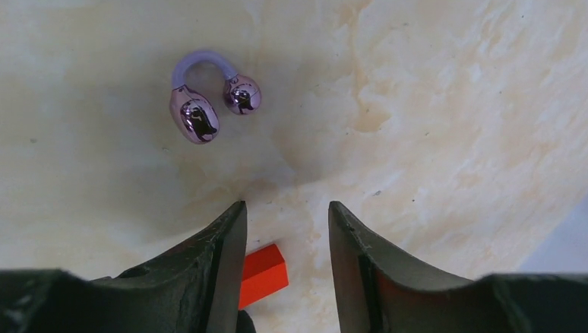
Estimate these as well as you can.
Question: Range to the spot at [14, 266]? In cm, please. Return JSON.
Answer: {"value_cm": 11.7}

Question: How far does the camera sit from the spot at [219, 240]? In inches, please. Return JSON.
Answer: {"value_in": 3.8}

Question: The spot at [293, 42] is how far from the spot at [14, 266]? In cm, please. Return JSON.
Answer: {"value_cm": 12.7}

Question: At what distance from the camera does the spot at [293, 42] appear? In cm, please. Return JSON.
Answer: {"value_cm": 11.3}

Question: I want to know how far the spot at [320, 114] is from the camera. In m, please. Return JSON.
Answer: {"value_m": 0.138}

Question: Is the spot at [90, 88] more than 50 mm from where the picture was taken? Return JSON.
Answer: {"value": true}

